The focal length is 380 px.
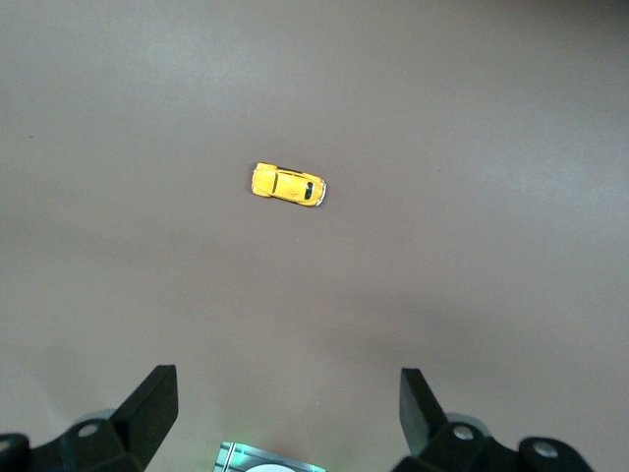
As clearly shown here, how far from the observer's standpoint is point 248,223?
59.3 cm

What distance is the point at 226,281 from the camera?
0.612 m

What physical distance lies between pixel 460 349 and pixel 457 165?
30.0 centimetres

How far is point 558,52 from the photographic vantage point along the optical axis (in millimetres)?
533

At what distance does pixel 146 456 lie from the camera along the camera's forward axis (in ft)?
0.400

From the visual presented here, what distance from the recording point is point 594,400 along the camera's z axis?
2.098 ft

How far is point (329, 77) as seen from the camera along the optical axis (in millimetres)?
547

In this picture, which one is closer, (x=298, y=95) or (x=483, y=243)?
(x=298, y=95)

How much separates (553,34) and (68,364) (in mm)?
918

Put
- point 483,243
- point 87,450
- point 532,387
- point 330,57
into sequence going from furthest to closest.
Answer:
point 532,387
point 483,243
point 330,57
point 87,450

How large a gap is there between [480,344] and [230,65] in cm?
58.5

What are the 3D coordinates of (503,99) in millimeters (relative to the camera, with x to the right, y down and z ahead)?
(271, -200, 548)

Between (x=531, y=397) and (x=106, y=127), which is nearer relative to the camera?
(x=106, y=127)

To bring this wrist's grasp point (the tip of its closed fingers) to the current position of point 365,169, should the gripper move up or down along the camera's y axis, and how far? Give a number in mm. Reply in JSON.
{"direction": "up", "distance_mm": 162}

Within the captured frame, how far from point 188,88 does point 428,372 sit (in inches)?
23.08

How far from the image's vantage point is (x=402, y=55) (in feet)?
1.766

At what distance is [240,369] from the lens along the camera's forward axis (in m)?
0.642

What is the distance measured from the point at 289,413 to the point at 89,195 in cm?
48.6

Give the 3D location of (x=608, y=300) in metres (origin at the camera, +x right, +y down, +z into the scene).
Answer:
(0.469, 0.101, 0.605)

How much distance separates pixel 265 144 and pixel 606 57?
1.643 feet

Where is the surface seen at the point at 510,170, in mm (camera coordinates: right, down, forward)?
(291, -101, 568)

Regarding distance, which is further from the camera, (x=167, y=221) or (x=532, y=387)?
(x=532, y=387)

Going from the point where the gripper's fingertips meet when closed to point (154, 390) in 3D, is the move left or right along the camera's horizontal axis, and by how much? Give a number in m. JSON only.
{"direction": "left", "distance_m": 0.044}

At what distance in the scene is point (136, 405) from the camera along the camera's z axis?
4.68 inches

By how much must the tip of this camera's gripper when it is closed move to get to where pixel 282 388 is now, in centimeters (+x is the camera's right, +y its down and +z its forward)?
(-4.8, 19.9, 48.4)

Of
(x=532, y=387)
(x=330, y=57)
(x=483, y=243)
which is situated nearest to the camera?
(x=330, y=57)

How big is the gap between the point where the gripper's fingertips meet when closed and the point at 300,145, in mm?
450
